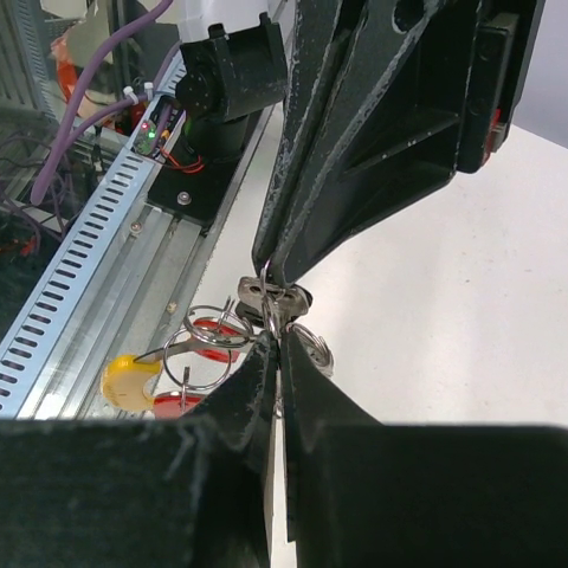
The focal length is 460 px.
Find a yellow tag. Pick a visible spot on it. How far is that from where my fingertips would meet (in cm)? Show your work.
Where the fingertips would meet: pixel (280, 341), depth ≈ 14.9 cm
Yellow tag: pixel (126, 378), depth ≈ 16.8 cm
Forward = object depth - fingertip depth = 16.8 - 14.9 = 1.9 cm
Right of the fingertips ≈ -5.7 cm
Down from the fingertips ≈ 1.6 cm
Straight-line distance = √(forward² + right² + down²) = √(1.9² + (-5.7)² + 1.6²) = 6.2 cm
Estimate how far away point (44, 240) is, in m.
0.812
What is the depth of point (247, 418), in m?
0.080
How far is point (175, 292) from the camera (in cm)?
42.3
